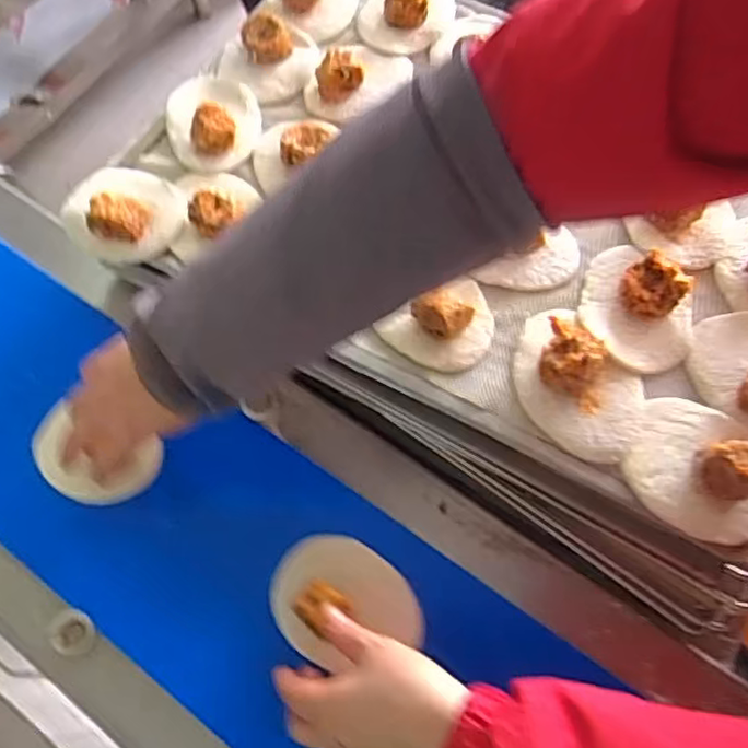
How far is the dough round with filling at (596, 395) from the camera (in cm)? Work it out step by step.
Edge pixels: (520, 333), (632, 443)
True size ≈ 11.1 cm
Size in pixels = √((632 - 520)² + (443 - 333)²) = 157 px
Focal length ≈ 710 px
Distance from the camera = focal length · true size / size in pixels = 710 · 11.1 / 157 = 50.2 cm
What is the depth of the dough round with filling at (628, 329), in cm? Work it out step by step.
Edge pixels: (585, 271), (687, 351)
True size ≈ 9.7 cm
Size in pixels = √((687 - 585)² + (351 - 271)²) = 130 px
Distance from the camera = focal length · true size / size in pixels = 710 · 9.7 / 130 = 53.0 cm
